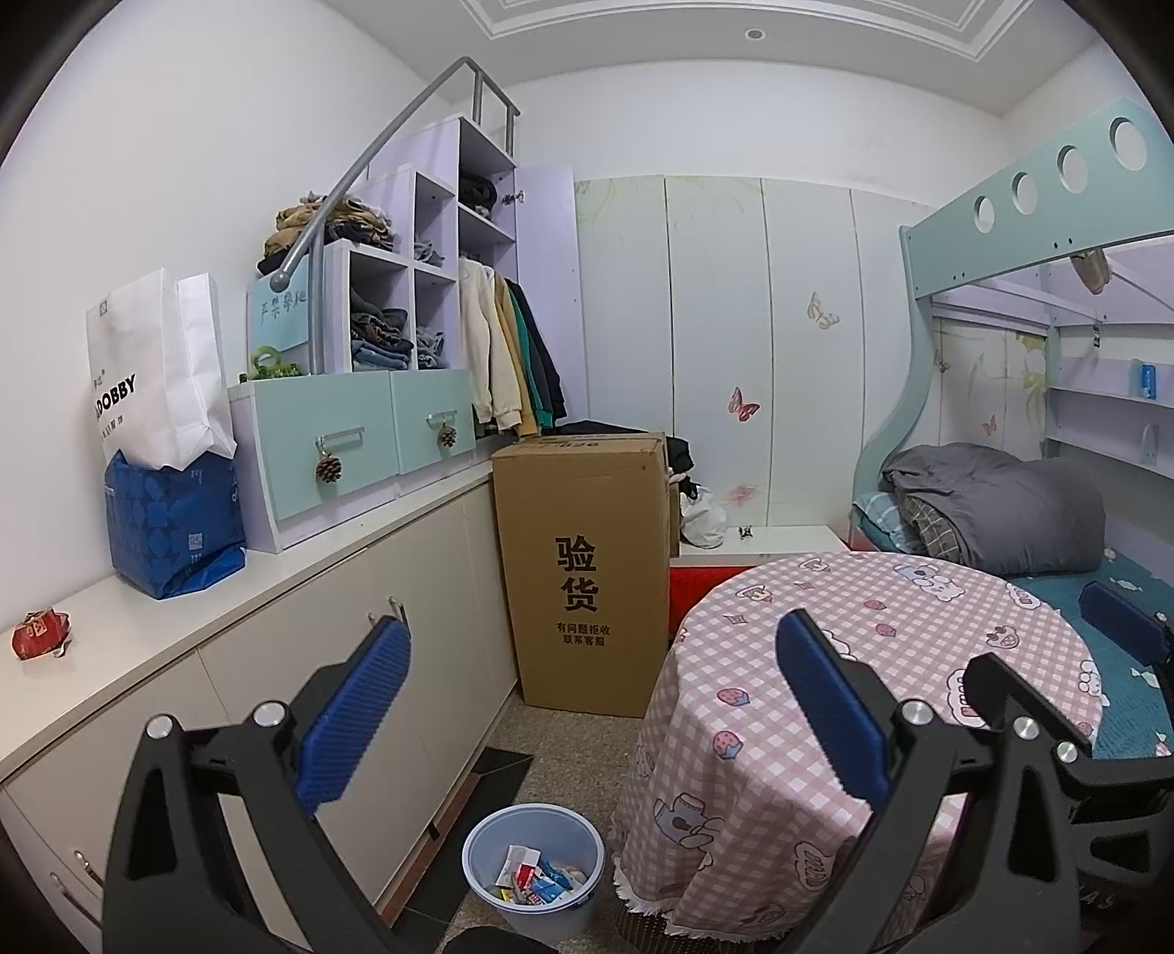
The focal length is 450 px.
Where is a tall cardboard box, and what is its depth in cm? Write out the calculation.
Pixel: (580, 505)
Edge pixels: (506, 582), (667, 572)
Size in pixels = √((667 - 506)² + (582 - 572)²) = 161 px
Real size ≈ 44.1 cm
Distance from the camera = focal length × real size / size in pixels = 450 × 44.1 / 161 = 123.3 cm
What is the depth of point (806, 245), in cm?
144.3
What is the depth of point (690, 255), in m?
1.554
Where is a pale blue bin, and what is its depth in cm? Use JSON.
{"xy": [564, 836], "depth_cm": 68.1}
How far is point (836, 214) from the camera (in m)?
1.377
